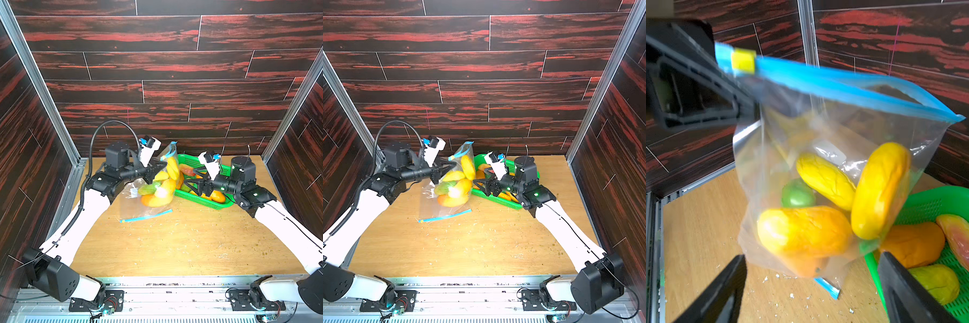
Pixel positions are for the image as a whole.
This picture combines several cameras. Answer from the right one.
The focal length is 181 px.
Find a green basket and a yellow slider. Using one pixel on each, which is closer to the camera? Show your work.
Green basket: pixel (965, 193), depth ≈ 35.5 cm
Yellow slider: pixel (743, 62), depth ≈ 11.3 cm
Compare the depths: 11.3 < 35.5
Answer: yellow slider
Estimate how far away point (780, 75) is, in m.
0.118
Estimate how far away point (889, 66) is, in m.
0.479
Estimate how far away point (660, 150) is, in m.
0.609
